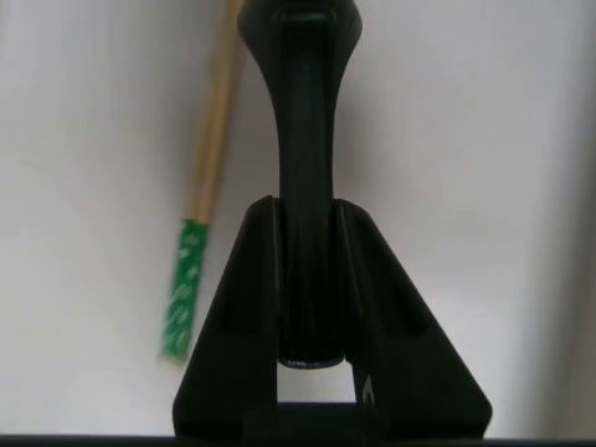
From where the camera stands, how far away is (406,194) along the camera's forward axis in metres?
0.228

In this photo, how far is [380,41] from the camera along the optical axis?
216 millimetres

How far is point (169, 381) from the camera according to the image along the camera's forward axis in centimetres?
22.6

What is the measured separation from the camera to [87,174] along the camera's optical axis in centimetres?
21.1

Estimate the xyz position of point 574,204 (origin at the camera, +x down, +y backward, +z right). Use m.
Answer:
(-0.011, -0.231, 0.153)

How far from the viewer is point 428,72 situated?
0.723ft

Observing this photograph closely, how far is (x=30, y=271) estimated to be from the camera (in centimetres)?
21.2

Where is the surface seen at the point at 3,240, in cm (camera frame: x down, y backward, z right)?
(0.9, -20.6, -15.8)

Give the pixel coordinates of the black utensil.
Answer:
(301,112)

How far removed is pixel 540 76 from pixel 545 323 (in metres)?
0.138

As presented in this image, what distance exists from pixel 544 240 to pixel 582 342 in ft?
0.186

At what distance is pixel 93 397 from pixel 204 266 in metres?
0.100

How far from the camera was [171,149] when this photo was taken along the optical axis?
0.705ft

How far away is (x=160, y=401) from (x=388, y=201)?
0.563 ft

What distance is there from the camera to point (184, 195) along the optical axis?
0.715 ft
